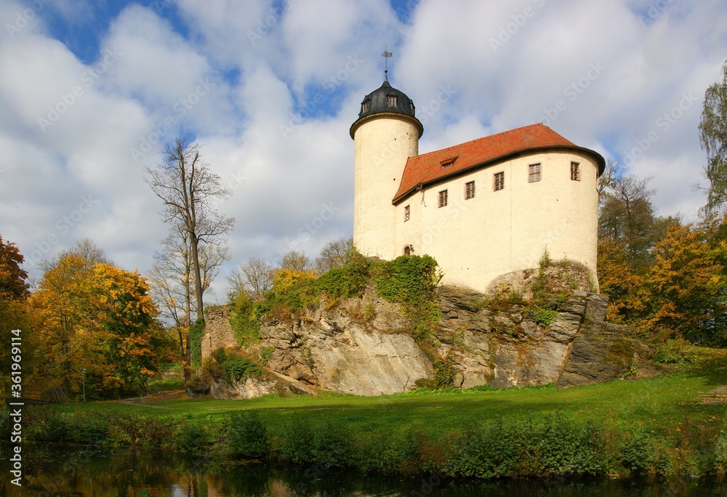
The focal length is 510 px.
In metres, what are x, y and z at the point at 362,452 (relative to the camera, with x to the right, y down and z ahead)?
(-0.03, 4.84, 12.04)

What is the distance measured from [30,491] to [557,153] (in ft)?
69.3

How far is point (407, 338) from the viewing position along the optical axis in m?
22.1

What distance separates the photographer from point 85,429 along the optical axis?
16703 millimetres

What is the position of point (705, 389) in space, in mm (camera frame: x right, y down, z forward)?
(9802, 4052, 14547)

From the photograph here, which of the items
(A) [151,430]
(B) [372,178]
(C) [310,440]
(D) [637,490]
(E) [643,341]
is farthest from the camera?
(B) [372,178]

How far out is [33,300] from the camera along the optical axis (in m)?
26.7

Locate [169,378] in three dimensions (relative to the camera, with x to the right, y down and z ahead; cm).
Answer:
(-1468, 979, 3831)

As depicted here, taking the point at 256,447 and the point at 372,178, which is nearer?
the point at 256,447

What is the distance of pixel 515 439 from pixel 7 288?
3333 cm

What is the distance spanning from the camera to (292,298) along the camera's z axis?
84.9 ft

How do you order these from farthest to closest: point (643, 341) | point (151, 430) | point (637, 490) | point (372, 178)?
point (372, 178) > point (643, 341) > point (151, 430) > point (637, 490)

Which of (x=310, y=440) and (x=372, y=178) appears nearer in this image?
(x=310, y=440)

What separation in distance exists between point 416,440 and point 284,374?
47.9 feet

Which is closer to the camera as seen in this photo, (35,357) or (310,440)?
(310,440)

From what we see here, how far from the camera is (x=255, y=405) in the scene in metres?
19.9

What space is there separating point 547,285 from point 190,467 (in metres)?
14.8

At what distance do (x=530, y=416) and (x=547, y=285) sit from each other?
10.4 m

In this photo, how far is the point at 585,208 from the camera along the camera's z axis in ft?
70.8

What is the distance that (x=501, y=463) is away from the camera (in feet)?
36.6

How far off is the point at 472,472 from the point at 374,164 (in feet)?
65.7

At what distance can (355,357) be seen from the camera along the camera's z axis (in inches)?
912

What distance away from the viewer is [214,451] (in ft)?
46.1
